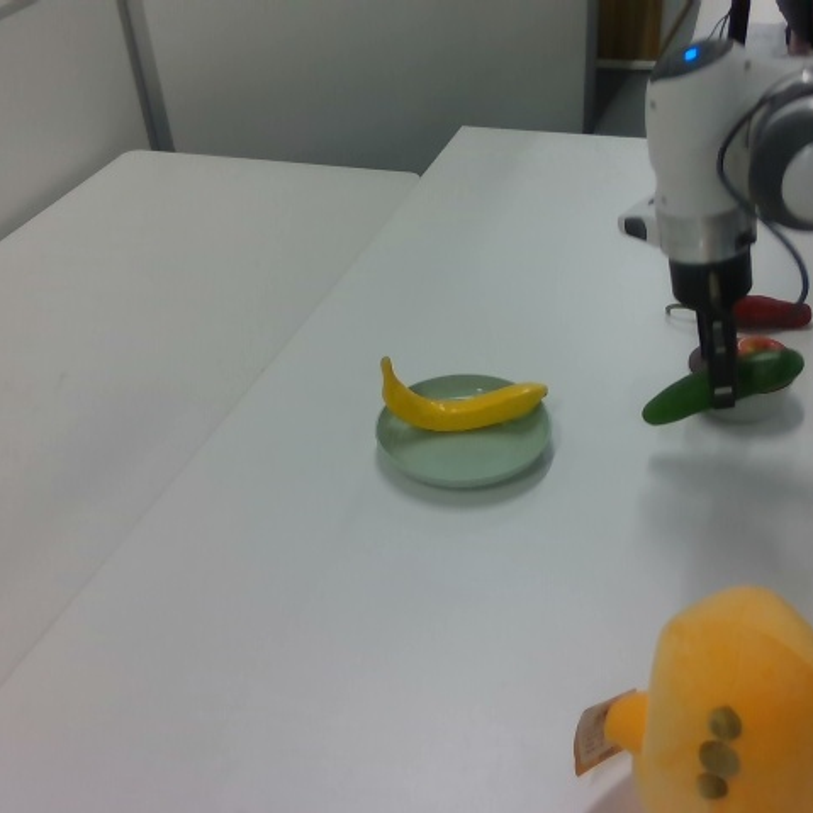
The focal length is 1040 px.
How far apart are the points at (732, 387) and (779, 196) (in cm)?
27.5
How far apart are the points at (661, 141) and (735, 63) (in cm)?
8.5
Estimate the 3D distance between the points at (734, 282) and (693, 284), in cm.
3.7
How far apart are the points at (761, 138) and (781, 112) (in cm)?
2.5
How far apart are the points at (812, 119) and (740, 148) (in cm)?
10.6
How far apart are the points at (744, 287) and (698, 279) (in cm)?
4.8
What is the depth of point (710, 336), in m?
0.994
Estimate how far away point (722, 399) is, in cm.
104.2
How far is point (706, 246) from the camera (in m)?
0.933
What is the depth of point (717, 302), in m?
0.973
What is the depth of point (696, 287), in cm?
97.1
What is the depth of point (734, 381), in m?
1.003
